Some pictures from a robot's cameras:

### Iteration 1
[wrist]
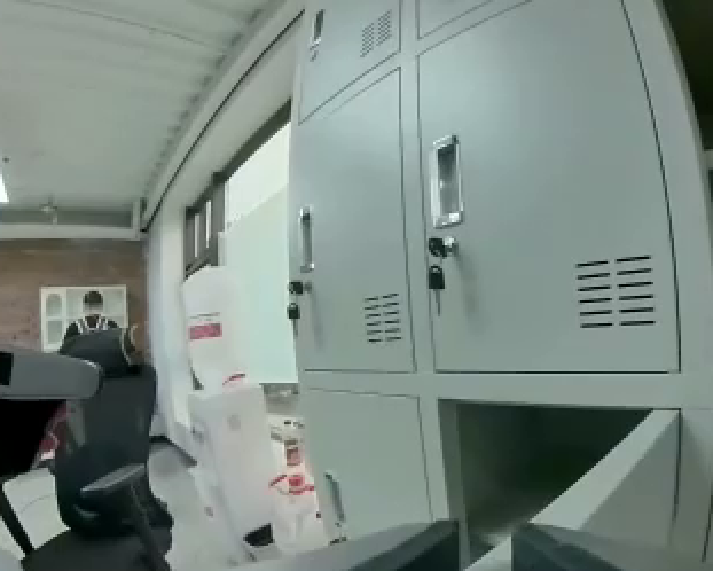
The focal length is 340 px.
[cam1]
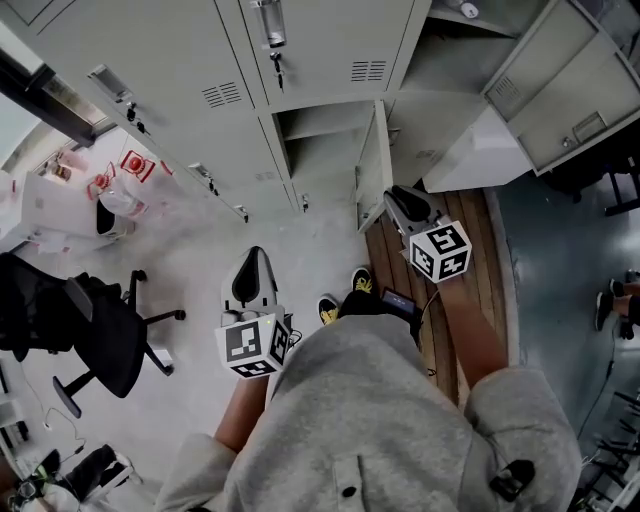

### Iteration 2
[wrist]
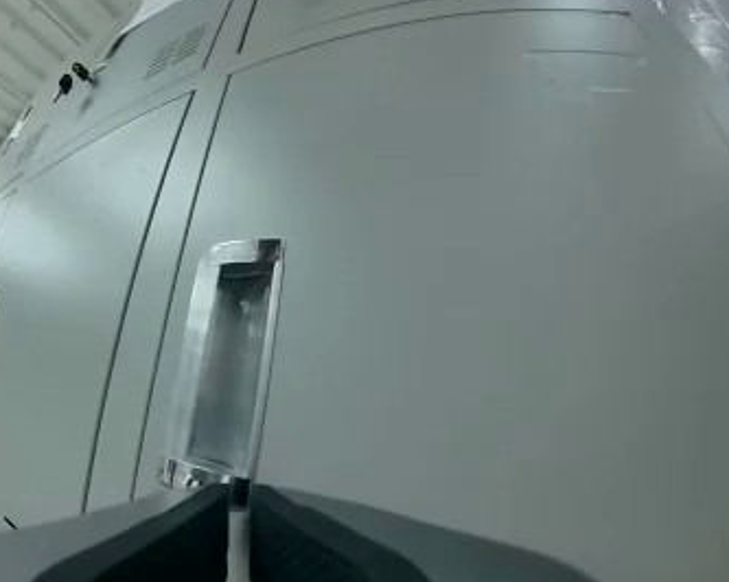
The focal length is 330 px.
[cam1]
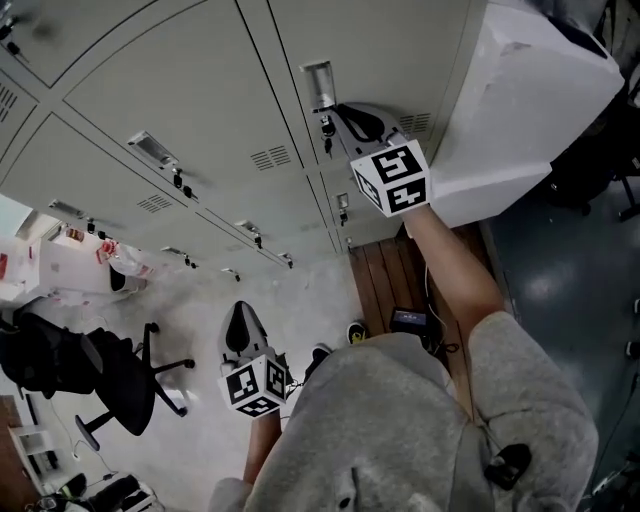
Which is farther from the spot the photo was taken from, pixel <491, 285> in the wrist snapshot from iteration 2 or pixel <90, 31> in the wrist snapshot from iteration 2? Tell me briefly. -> Pixel <90, 31> in the wrist snapshot from iteration 2 is the more distant one.
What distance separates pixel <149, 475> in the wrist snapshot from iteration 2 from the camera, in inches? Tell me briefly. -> Pixel <149, 475> in the wrist snapshot from iteration 2 sits about 4.0 in away.
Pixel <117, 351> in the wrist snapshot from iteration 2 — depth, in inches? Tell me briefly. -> Somewhere near 5.0 in.
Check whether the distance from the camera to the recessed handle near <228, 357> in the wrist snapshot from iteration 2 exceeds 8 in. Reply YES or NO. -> NO
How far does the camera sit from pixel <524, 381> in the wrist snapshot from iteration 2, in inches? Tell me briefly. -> 3.9 in.
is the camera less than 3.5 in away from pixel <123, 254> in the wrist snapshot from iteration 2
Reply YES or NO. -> NO
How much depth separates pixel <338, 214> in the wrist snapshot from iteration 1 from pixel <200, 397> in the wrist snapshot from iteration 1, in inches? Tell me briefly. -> About 37.0 in.
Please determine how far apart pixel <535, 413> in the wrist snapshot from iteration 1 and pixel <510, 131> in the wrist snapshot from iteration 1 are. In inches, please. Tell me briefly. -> Best guess: 21.9 in.
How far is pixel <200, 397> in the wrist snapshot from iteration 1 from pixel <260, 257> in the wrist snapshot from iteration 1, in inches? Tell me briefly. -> About 52.9 in.
